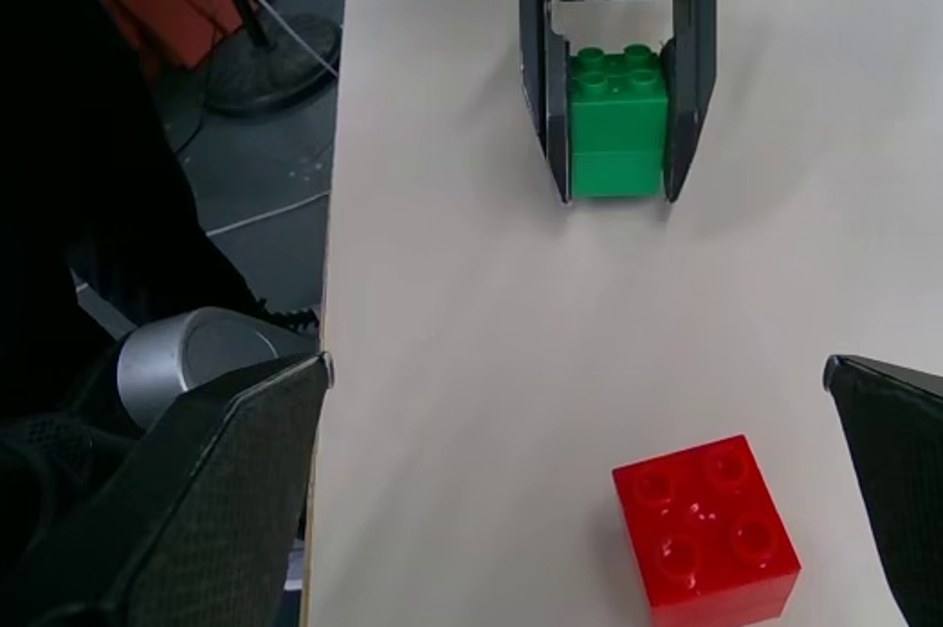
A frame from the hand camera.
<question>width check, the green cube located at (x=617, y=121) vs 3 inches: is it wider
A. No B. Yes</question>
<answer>A</answer>
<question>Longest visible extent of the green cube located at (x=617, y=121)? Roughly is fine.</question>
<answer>2 inches</answer>
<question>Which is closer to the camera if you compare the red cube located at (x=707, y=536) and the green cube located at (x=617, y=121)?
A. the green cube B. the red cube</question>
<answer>B</answer>
